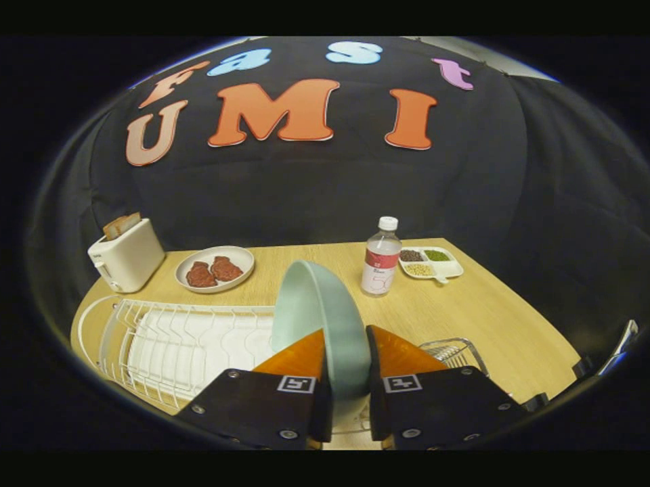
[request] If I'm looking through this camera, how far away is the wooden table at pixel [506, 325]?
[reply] 30 centimeters
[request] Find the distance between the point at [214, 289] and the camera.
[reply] 39 centimeters
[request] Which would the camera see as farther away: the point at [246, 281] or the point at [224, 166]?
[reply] the point at [224, 166]
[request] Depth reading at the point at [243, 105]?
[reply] 44 centimeters
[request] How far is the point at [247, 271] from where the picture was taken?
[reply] 45 centimeters
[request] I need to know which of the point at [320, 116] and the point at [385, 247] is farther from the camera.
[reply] the point at [320, 116]
